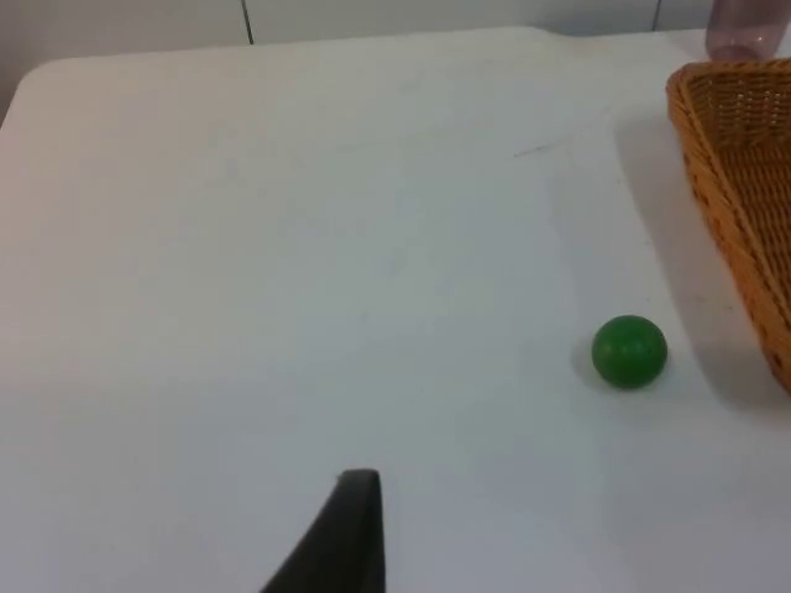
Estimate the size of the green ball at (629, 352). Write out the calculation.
Physical size ≈ 4.2 cm
Opposite edges: (592, 352), (666, 352)
Size in the image = 666 − 592 = 74 px
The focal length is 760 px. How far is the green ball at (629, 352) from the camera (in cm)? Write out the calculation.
Distance from the camera = focal length × physical size ÷ size in the image = 760 × 4.2 ÷ 74 = 43.1 cm
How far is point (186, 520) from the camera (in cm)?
41.9
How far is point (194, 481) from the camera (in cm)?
43.5
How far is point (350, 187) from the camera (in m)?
0.603
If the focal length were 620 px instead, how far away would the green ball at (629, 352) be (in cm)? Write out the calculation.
Distance from the camera = focal length × physical size ÷ size in the image = 620 × 4.2 ÷ 74 = 35.2 cm
